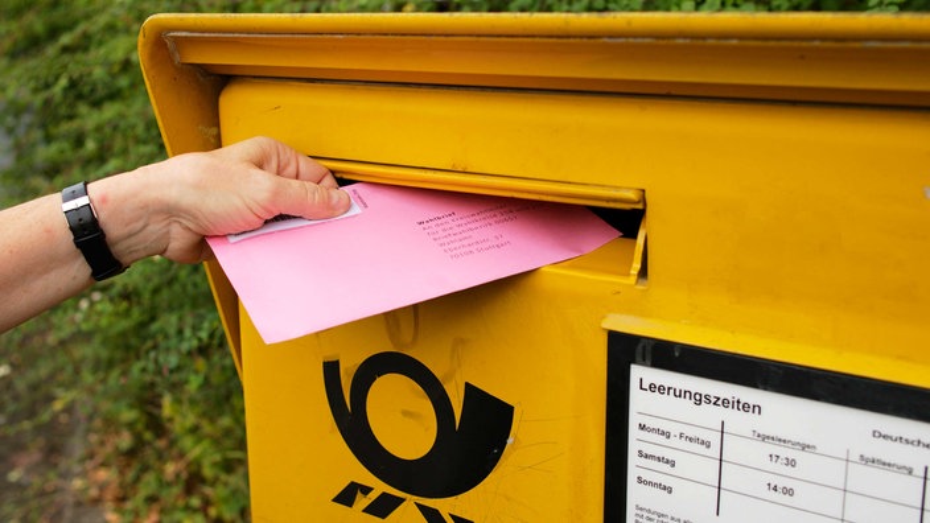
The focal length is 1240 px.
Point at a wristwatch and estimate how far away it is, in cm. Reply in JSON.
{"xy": [89, 233], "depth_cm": 74.8}
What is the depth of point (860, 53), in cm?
56.1
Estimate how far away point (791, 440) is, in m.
0.612
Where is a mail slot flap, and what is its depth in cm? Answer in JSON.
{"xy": [489, 184], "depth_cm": 67.7}
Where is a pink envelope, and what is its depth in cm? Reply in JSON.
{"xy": [394, 255], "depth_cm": 68.7}
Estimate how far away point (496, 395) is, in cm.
69.8
